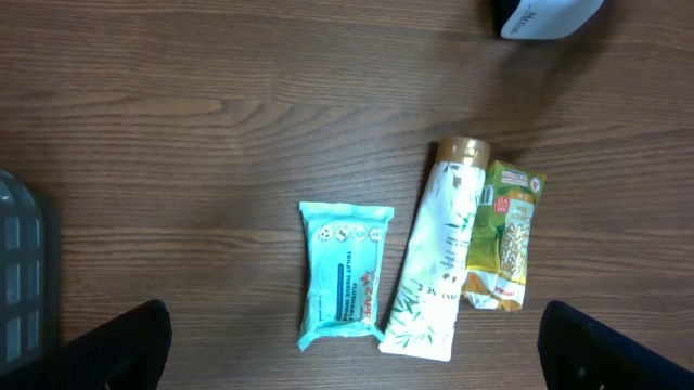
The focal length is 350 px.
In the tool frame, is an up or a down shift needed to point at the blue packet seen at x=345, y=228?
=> down
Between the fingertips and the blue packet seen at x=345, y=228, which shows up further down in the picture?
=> the fingertips
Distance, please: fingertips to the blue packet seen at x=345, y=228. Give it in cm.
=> 22.3cm
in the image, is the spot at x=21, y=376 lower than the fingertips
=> yes
